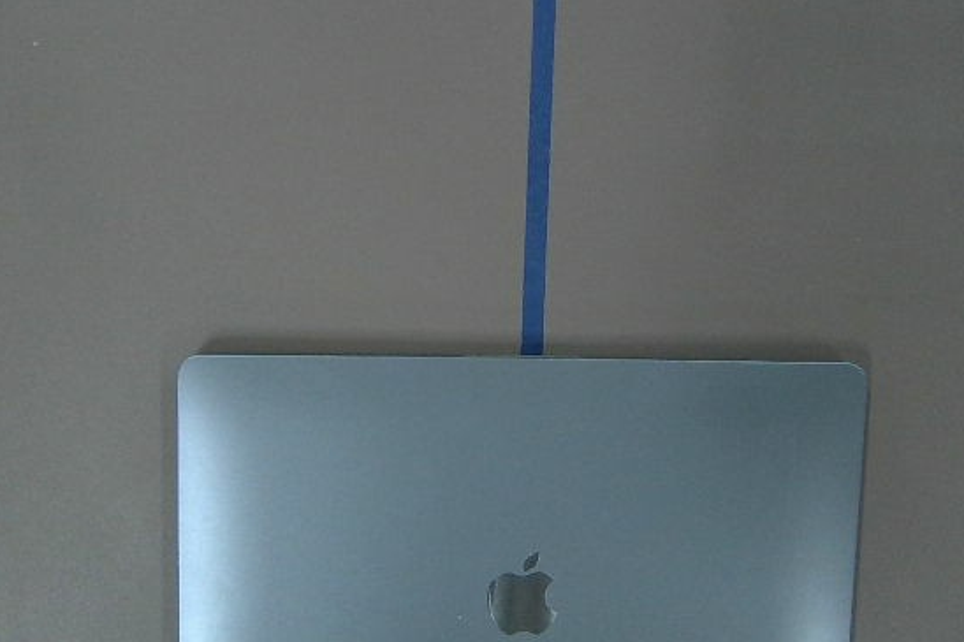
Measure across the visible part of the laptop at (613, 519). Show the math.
Physical span: about 30.6 cm
Opposite edges: (180, 519), (857, 519)
Span in the image = 857 - 180 = 677 px
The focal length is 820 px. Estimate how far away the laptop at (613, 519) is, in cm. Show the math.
Distance = focal length * physical span / span in the image = 820 * 30.6 / 677 = 37.1 cm
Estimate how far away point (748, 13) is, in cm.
36.1
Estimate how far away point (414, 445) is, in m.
0.364
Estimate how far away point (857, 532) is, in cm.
37.2
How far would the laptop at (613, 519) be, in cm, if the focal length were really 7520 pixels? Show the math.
Distance = focal length * physical span / span in the image = 7520 * 30.6 / 677 = 339.9 cm
